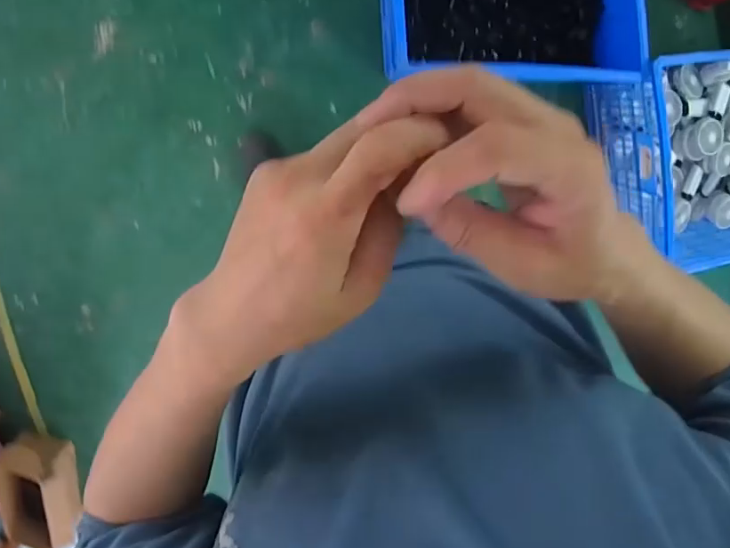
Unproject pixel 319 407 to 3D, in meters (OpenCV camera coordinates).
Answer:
(-0.028, 0.087, 0.350)

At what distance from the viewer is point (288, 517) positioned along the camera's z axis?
0.260 metres

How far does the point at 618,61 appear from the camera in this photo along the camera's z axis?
1.077 metres

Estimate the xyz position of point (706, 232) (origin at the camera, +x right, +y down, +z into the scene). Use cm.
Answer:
(94.9, -9.7, 129.9)

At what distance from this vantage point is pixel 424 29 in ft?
3.892

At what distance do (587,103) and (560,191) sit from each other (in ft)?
4.593

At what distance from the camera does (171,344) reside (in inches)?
11.07

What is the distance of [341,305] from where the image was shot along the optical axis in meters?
0.245

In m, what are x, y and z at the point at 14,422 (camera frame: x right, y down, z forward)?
(-1.253, 0.567, 1.653)

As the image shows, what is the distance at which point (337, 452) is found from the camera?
0.974 feet

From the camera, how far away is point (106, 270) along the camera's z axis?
150.8 cm

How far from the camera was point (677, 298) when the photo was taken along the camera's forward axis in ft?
0.919

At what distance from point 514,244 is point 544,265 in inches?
0.63

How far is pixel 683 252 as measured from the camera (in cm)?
117.0
